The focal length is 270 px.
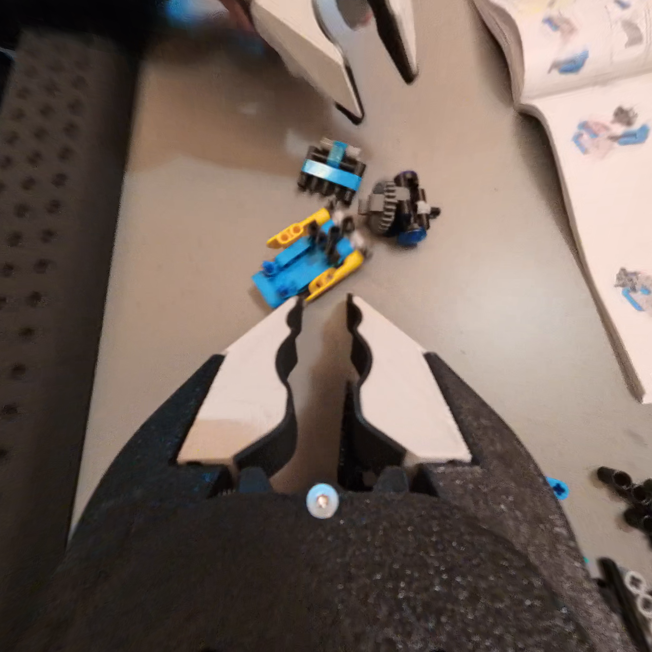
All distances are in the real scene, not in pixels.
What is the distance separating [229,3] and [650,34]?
0.26m

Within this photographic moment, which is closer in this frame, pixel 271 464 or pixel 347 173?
pixel 271 464

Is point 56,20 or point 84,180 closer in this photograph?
point 84,180

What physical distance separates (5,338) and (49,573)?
12.8 cm

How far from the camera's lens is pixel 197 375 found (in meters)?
0.09

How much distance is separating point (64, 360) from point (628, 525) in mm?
293

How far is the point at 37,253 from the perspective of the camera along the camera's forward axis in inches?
6.74

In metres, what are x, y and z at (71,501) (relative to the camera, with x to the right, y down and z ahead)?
(-0.139, 0.096, 0.149)

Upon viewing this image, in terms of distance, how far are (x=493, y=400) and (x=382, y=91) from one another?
0.703ft

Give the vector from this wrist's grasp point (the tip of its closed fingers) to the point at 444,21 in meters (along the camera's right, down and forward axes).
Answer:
(0.087, -0.207, 0.047)

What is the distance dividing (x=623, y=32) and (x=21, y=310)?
0.39m

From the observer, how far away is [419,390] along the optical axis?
8.0cm

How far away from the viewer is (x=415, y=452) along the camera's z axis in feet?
0.21

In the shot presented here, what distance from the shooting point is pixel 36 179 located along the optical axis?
0.611ft

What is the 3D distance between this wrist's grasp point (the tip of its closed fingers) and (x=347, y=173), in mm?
80

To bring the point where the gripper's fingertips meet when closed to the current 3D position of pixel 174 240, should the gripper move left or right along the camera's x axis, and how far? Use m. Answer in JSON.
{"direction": "left", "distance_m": 0.102}

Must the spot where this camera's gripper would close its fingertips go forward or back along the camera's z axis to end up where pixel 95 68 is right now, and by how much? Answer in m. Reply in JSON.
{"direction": "forward", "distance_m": 0.054}

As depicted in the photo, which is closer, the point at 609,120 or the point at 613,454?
the point at 613,454

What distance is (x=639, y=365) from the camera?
0.13 m

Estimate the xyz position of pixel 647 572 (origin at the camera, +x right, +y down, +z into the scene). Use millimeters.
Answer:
(134, 103, 114)

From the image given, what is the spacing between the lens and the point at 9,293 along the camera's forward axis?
0.545 ft

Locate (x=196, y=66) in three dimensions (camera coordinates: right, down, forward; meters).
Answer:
(-0.105, -0.210, 0.222)

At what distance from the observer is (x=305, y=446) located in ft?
0.47

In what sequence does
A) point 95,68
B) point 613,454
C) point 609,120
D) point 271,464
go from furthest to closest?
point 95,68 → point 609,120 → point 613,454 → point 271,464

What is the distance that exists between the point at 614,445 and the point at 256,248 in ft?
0.70

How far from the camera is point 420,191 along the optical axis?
0.16 metres

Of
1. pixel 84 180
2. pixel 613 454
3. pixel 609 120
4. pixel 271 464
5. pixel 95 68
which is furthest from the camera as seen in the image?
pixel 95 68
